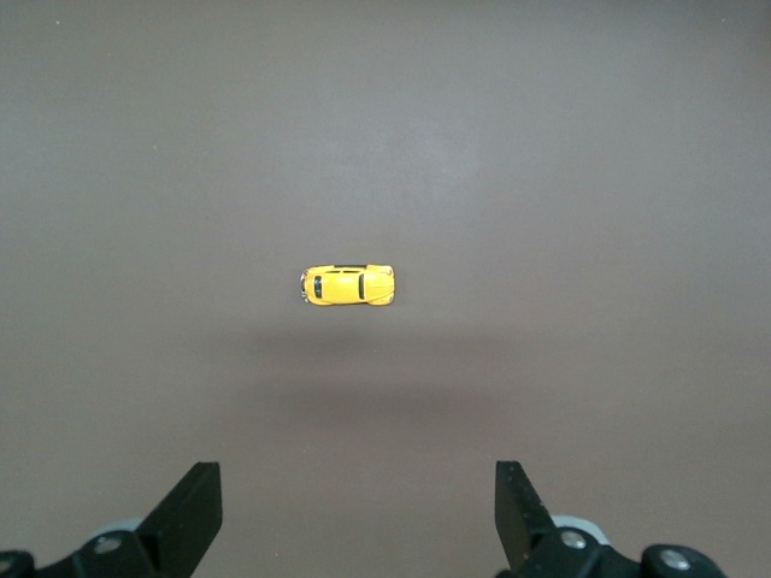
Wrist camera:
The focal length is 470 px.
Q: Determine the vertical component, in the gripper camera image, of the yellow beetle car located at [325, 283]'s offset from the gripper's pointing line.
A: Up: 4.2 cm
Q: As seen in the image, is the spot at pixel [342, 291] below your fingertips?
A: No
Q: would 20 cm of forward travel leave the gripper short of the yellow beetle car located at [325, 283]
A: Yes
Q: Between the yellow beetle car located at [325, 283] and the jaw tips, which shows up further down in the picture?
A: The jaw tips
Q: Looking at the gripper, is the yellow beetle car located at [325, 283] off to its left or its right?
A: Left
